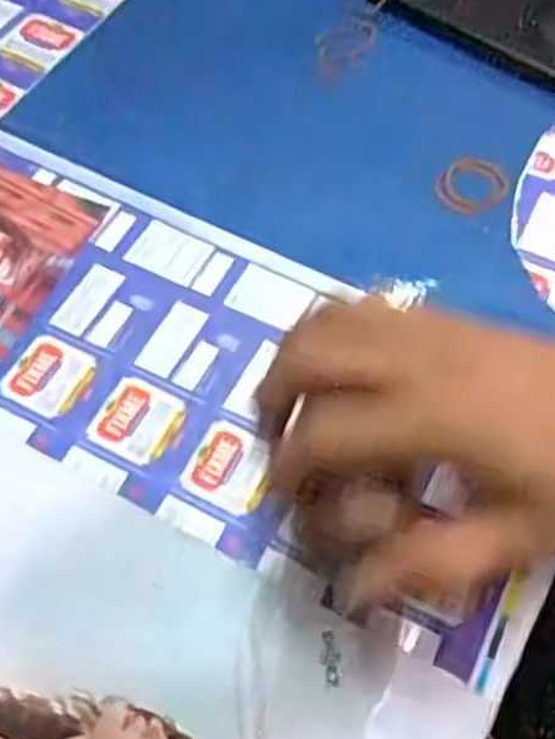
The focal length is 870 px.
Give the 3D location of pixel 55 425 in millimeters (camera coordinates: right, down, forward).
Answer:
(-98, 24, 395)

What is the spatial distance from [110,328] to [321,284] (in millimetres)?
105

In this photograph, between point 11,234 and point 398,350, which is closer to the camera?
point 398,350

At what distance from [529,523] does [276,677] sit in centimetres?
11.5

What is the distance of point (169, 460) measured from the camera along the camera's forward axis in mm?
389

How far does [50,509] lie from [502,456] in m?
0.192

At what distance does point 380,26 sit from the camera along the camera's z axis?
52.7cm

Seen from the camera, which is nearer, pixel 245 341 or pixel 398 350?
pixel 398 350

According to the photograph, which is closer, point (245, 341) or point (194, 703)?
point (194, 703)

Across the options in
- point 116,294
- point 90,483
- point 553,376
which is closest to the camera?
point 553,376

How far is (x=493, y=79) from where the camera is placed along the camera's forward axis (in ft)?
1.664

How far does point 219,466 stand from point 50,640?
9.5 centimetres

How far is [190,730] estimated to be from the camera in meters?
0.325

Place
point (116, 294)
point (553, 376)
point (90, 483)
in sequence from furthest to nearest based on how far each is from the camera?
point (116, 294)
point (90, 483)
point (553, 376)

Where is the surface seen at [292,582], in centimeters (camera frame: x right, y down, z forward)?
(0.6, 8.3, 35.7)

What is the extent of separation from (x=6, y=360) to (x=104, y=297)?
56 mm

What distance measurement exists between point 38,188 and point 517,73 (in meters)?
0.283

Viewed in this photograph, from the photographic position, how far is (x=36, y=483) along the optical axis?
1.246 feet

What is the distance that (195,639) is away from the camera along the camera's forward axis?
34.5cm

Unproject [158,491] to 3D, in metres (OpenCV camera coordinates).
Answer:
(-0.050, 0.051, 0.381)

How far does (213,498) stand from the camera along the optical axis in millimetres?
378

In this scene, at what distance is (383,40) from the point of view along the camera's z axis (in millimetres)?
523

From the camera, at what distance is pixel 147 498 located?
0.379m
